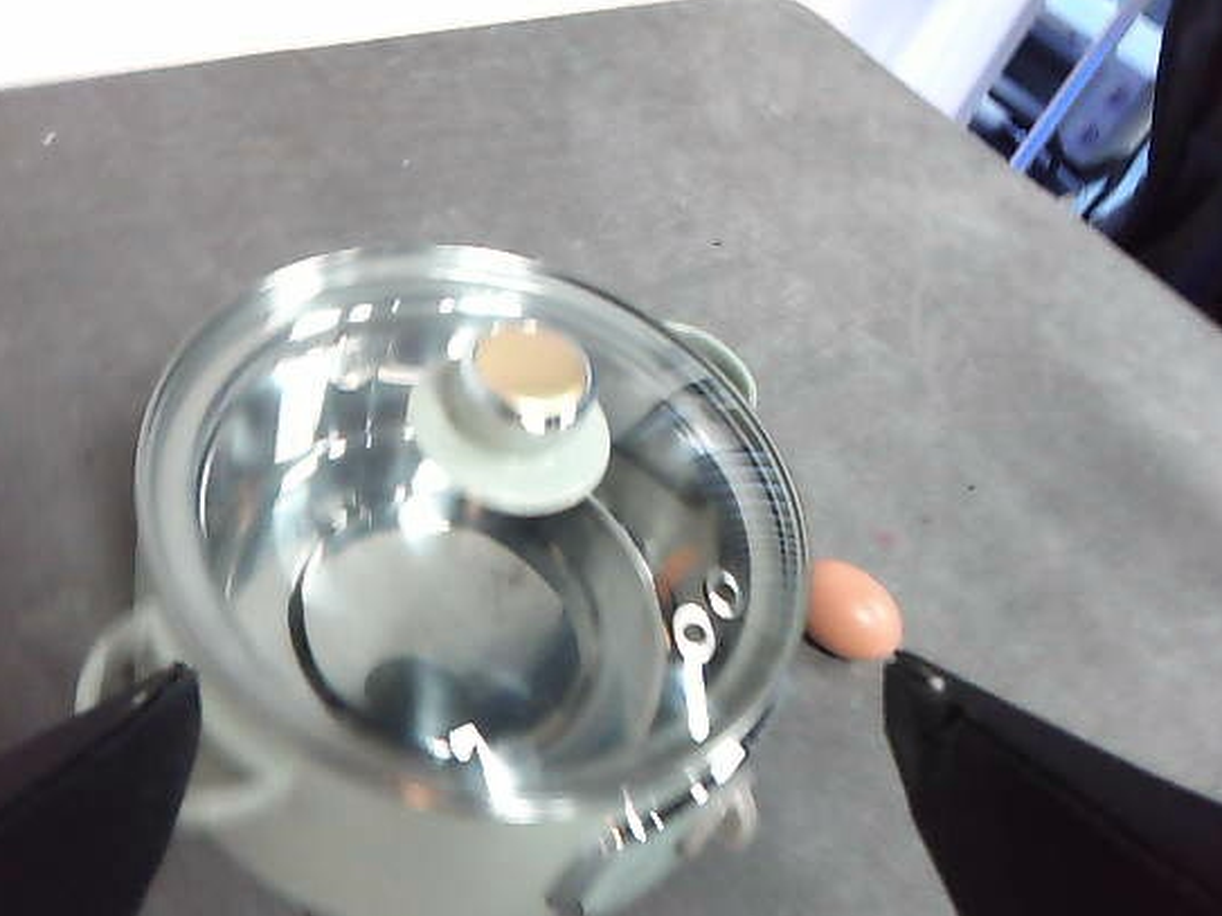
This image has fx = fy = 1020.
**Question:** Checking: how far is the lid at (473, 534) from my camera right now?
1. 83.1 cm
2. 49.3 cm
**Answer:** 2.

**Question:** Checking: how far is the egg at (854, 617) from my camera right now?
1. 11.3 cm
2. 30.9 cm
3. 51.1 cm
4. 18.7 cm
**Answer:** 3.

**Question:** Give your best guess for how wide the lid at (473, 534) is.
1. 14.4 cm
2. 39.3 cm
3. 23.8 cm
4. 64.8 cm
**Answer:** 3.

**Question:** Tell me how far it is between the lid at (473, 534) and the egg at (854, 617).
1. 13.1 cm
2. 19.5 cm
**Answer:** 2.

